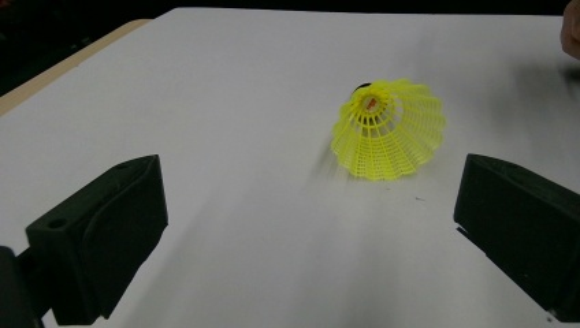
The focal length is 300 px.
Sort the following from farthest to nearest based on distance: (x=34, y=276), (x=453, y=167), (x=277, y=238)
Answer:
1. (x=453, y=167)
2. (x=277, y=238)
3. (x=34, y=276)

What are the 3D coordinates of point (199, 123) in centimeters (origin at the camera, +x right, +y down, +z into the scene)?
(-7.5, -3.3, 24.9)

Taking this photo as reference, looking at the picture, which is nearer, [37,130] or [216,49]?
[37,130]

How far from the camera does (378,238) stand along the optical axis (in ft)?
0.529

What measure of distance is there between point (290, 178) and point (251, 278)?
70mm

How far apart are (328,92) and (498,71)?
0.503 feet

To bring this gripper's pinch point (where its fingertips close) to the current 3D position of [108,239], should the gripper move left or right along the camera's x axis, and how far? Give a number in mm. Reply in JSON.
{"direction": "left", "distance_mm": 51}

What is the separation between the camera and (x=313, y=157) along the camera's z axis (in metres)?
0.209

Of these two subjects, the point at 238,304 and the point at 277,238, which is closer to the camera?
the point at 238,304

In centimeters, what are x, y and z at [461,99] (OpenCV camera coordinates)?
(14.1, -5.2, 24.0)

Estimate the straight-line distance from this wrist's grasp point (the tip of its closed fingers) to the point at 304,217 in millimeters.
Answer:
67

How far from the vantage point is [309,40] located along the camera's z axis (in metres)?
0.343

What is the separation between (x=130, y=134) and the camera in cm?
24.6

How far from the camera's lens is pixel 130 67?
0.333 m

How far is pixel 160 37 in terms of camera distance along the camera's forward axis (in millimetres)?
387

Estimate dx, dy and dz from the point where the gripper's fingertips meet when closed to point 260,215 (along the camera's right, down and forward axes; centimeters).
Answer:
(-2.8, 2.5, 6.6)

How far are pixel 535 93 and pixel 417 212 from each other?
0.540ft

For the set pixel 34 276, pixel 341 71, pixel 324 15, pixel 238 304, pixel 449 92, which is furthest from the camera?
pixel 324 15

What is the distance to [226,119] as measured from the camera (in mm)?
249

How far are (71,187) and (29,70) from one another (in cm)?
94.5

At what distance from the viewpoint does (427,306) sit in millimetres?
135

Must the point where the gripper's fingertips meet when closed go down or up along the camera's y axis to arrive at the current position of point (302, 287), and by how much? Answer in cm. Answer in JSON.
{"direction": "down", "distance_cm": 5.5}

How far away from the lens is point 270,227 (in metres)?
0.172

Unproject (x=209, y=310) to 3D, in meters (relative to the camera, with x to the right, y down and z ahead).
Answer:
(-0.038, 0.071, 0.142)

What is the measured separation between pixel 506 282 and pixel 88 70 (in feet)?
1.374

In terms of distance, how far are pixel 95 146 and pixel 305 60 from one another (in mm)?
211

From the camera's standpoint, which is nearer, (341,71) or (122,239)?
(122,239)
